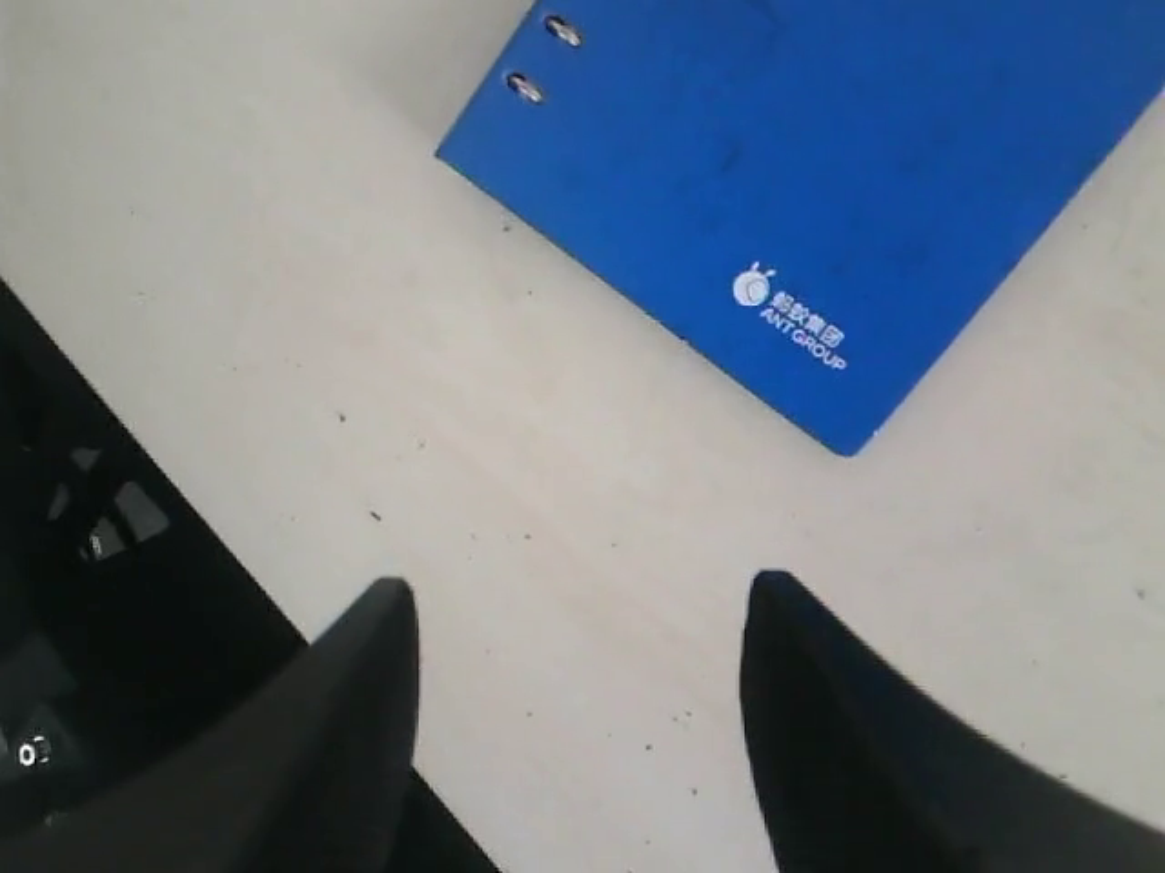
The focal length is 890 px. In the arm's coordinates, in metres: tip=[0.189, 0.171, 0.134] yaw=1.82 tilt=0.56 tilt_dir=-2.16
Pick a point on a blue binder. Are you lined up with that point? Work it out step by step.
Blue binder: at (810, 180)
Spot straight below the gripper: (764, 537)
Offset right in the image ≈ 0.014 m
Offset up in the image ≈ 0.098 m
Image right, in the arm's axes = (cos(yaw), sin(yaw)) = (cos(1.82), sin(1.82)) = (-0.247, 0.969)
Image up, in the arm's axes = (-sin(yaw), cos(yaw)) = (-0.969, -0.247)
Move = offset right × image right + offset up × image up = 0.014 × (-0.247, 0.969) + 0.098 × (-0.969, -0.247) = (-0.098, -0.011) m
New position = tip + move = (0.189, 0.171) + (-0.098, -0.011) = (0.091, 0.160) m
Distance to move = √((-0.098)² + (-0.011)²) = 0.099 m
Lined up (within 0.02 m)? 0.099 ≥ 0.02, so no
